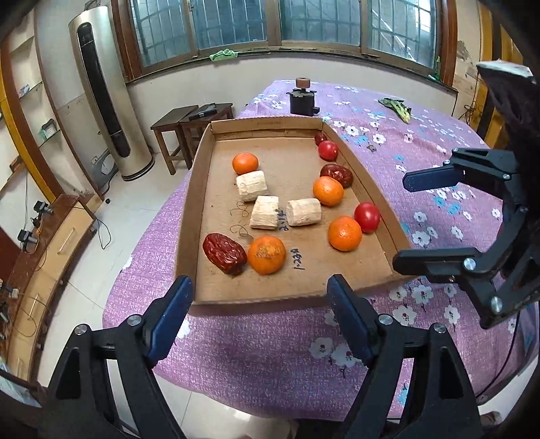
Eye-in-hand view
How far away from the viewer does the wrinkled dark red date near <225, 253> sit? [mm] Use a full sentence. From the lens, the wrinkled dark red date near <225, 253> is about 169 mm away.
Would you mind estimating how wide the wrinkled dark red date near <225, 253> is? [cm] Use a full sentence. Side to side, the width of the wrinkled dark red date near <225, 253> is about 2.6 cm.
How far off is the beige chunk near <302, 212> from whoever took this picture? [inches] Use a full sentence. The estimated depth of the beige chunk near <302, 212> from the camera is 7.7 in.
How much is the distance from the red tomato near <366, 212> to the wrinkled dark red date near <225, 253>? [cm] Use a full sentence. The real-world distance between the red tomato near <366, 212> and the wrinkled dark red date near <225, 253> is approximately 14.6 cm.
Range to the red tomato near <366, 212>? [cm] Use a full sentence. Looking through the camera, the red tomato near <366, 212> is about 19.7 cm away.
